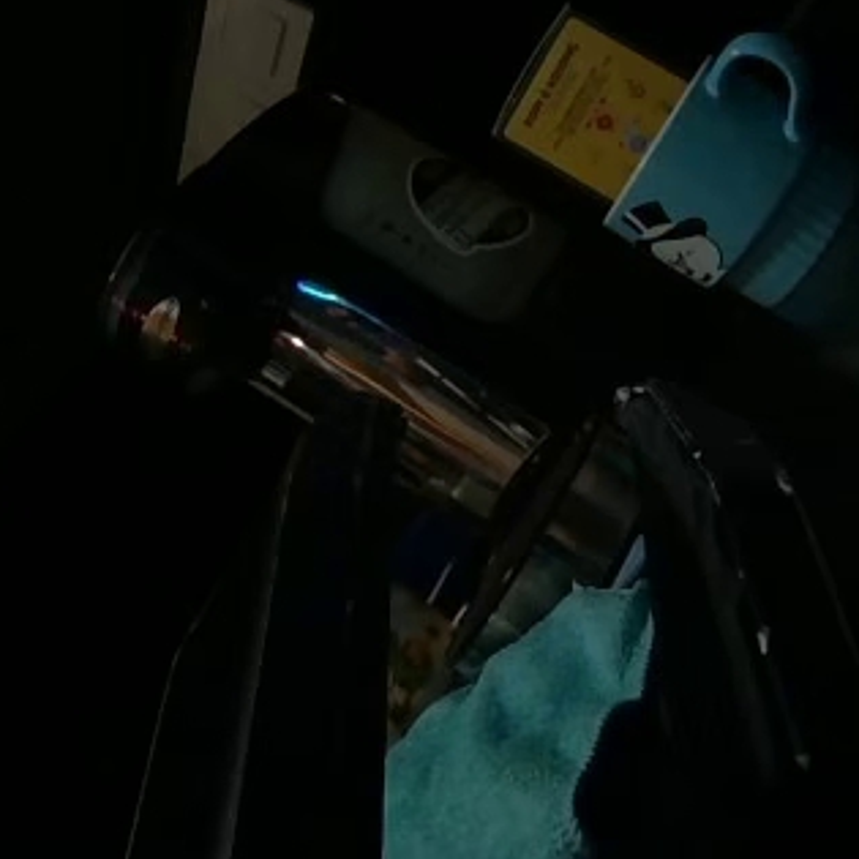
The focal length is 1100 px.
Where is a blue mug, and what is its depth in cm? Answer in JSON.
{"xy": [737, 197], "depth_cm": 45.7}
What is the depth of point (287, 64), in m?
0.812
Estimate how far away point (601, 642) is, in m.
0.360
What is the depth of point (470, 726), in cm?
37.9
